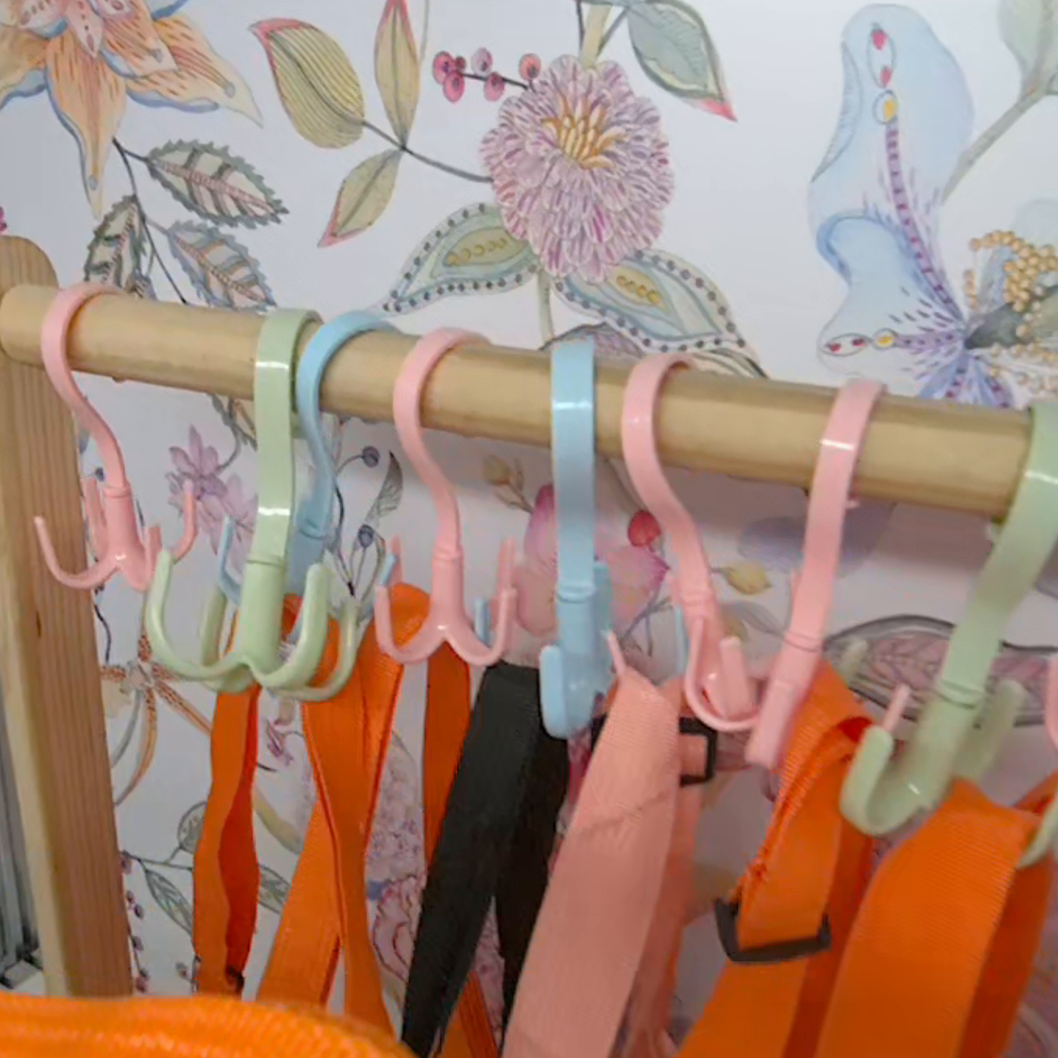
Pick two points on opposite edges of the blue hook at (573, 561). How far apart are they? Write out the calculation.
Real size ≈ 12.2 cm
Endpoints: (569, 339), (577, 734)
Size in pixels = sqrt((577 - 569)^2 + (734 - 339)^2) = 395 px
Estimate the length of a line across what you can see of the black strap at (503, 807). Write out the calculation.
Real size ≈ 11.6 cm
Endpoints: (458, 998), (535, 672)
Size in pixels = sqrt((535 - 458)^2 + (998 - 672)^2) = 335 px
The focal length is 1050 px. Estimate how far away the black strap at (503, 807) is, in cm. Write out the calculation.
Depth = focal length * real size / size in pixels = 1050 * 11.6 / 335 = 36.4 cm
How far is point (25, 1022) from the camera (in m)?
0.127
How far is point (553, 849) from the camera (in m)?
0.405
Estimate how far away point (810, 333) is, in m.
0.495
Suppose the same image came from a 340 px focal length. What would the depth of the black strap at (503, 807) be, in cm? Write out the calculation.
Depth = focal length * real size / size in pixels = 340 * 11.6 / 335 = 11.8 cm
